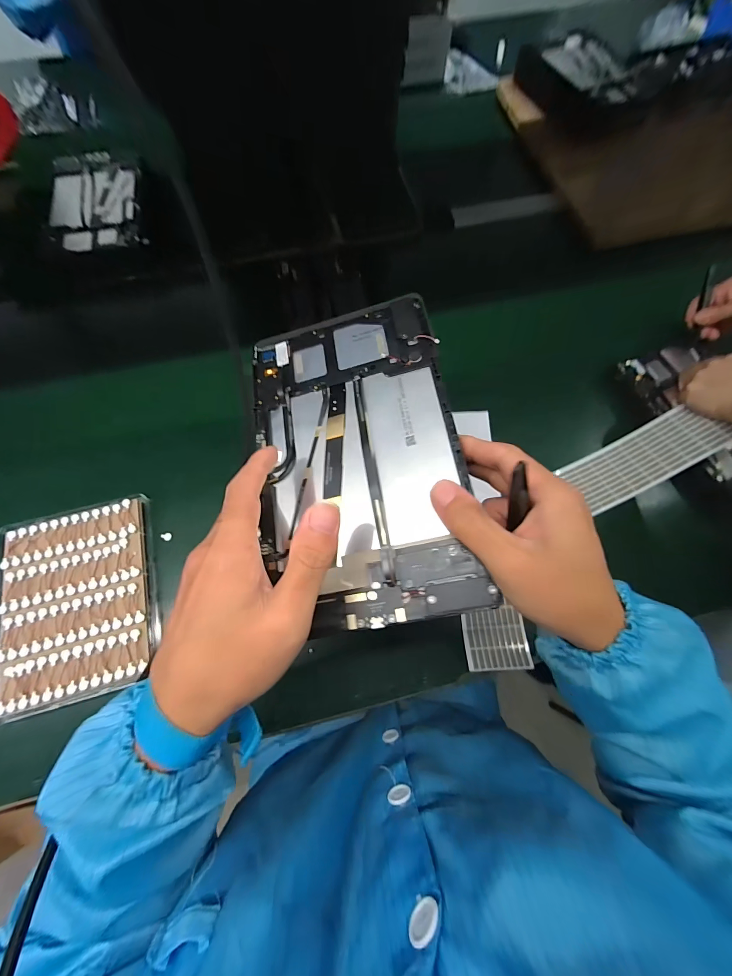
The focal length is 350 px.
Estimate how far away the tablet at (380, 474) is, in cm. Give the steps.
Edge pixels: (324, 321), (400, 624)
Actual span ≈ 22.8 cm
Span in the image = √((400 - 324)² + (624 - 321)²) = 312 px
Depth = focal length · actual span / span in the image = 350 · 22.8 / 312 = 25.6 cm
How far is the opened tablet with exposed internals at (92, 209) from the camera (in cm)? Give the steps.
Edge pixels: (97, 153), (97, 252)
Actual span ≈ 16.6 cm
Span in the image = 252 - 153 = 99 px
Depth = focal length · actual span / span in the image = 350 · 16.6 / 99 = 58.7 cm
